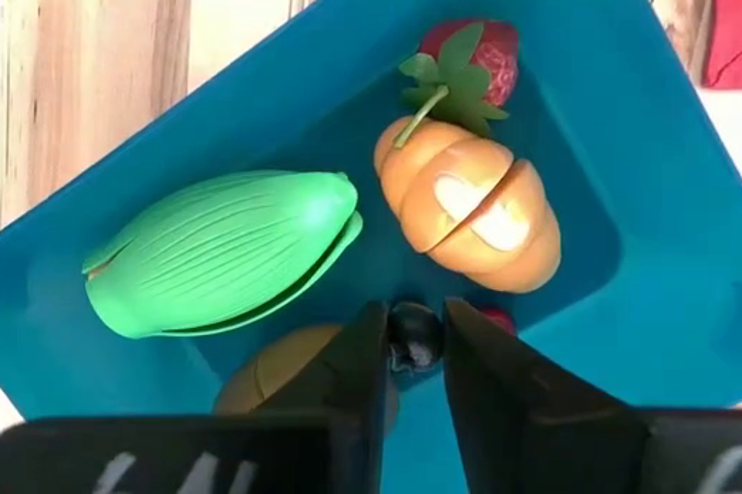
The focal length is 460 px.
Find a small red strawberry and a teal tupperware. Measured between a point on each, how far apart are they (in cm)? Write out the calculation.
Small red strawberry: at (462, 67), depth ≈ 12.8 cm
Teal tupperware: at (665, 314), depth ≈ 14.0 cm
Difference across the image ≈ 9.6 cm
Depth difference = 14.0 − 12.8 = 1.2 cm
Straight-line distance = √(difference across the image² + depth difference²) = √(9.6² + 1.2²) = 9.7 cm
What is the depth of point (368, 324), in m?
0.089
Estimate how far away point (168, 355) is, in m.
0.184
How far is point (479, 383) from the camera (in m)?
0.074
